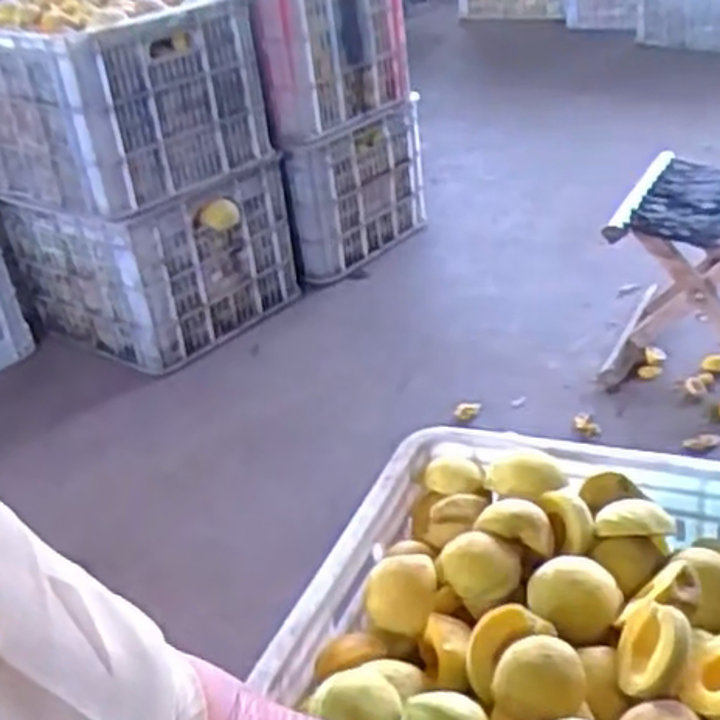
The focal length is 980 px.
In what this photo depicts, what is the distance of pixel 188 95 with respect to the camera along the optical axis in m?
1.403

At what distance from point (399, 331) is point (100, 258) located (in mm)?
472

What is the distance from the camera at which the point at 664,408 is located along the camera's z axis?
1.336 m

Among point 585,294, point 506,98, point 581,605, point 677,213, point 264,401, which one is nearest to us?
point 581,605

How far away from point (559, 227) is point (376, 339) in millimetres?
450

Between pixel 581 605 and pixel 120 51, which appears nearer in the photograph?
pixel 581 605

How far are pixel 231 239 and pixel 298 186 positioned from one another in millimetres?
166

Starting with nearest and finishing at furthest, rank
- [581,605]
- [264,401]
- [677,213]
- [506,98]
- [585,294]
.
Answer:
[581,605], [677,213], [264,401], [585,294], [506,98]

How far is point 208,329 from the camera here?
1.599 m

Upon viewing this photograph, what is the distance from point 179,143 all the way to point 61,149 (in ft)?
0.539

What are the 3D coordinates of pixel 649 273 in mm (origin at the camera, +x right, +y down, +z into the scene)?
(504, -150, 1672)

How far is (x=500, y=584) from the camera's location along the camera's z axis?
0.735 meters

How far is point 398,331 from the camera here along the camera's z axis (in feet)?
5.104

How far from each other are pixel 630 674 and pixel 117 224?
1.012 metres

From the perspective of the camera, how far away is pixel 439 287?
1644 millimetres

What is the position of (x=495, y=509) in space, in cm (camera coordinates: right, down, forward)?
(10.8, 11.9, 77.9)

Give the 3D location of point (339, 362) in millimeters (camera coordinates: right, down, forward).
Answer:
(-32, 3, 1514)

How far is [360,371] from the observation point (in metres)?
1.467

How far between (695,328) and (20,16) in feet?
3.669

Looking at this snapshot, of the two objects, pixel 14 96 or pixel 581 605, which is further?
pixel 14 96

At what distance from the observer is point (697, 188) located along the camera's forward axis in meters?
1.354

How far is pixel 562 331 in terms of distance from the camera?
154.2 cm
